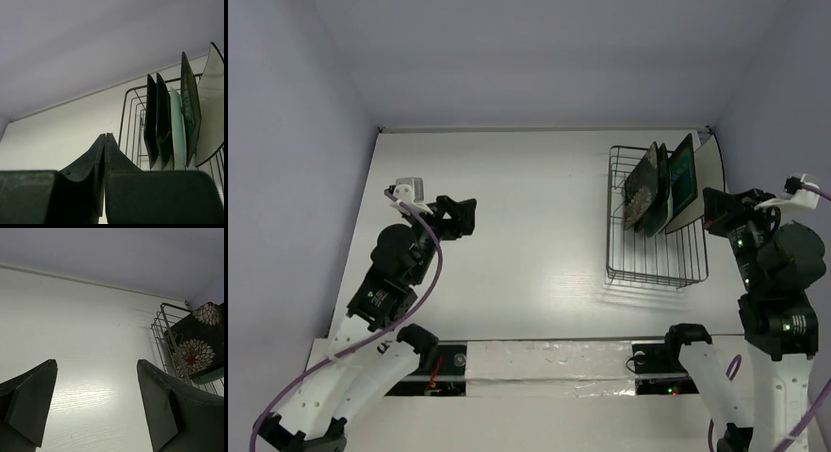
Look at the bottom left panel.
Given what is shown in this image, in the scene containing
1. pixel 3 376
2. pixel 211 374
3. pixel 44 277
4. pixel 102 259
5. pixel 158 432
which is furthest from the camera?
pixel 102 259

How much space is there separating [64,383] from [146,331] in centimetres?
37.2

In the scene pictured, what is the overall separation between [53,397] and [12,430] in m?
0.346

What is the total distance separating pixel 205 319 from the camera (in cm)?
56.6

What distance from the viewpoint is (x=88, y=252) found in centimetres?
62.9

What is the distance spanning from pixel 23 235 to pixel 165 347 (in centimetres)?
58.9

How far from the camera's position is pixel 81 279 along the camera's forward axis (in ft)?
2.306

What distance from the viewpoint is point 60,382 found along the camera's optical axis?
1.392 ft

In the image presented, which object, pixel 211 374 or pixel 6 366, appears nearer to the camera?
pixel 6 366

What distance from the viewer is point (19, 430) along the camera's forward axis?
0.081 meters

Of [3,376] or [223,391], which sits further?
[223,391]

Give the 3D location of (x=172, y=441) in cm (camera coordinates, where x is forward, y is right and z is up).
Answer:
(7.8, 2.6, -4.4)

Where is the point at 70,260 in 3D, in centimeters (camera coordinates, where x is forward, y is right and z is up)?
(63.7, -14.6, 27.8)

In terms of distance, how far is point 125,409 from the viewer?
18.20 inches

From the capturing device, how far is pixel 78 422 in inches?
15.43

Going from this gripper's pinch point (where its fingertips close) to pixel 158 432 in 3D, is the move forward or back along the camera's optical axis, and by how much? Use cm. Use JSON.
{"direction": "back", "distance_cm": 5.4}

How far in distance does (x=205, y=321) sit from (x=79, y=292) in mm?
421

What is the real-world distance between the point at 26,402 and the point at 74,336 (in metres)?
0.437

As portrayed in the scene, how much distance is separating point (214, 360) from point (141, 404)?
0.783 feet

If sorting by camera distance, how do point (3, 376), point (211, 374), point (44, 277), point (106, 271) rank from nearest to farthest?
point (3, 376), point (211, 374), point (44, 277), point (106, 271)

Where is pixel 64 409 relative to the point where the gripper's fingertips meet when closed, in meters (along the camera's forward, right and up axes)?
(0.246, -0.092, -0.134)

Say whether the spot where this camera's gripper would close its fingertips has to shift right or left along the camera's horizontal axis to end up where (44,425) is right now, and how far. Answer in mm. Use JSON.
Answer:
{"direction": "left", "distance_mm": 30}

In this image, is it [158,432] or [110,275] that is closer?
[158,432]

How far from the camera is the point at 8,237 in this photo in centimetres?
52.3

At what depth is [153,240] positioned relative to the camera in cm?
65.1

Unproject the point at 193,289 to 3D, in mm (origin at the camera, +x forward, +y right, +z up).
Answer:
(927, 405, 252)

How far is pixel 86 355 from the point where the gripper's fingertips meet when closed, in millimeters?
359
